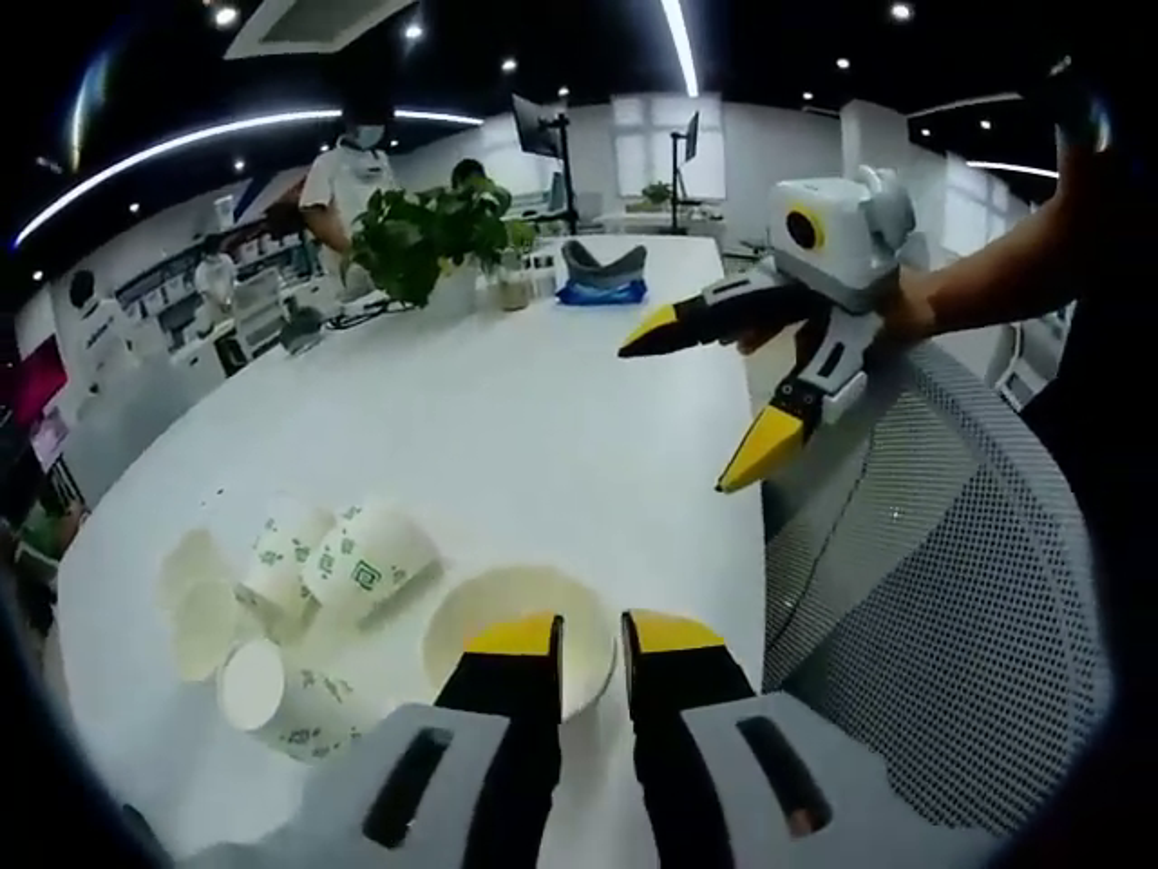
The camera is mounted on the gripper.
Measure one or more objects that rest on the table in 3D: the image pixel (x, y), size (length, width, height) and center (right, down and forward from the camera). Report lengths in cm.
- white paper cup: [375, 549], [8.6, 4.1, 6.6], [-13.5, 9.2, 21.3] cm

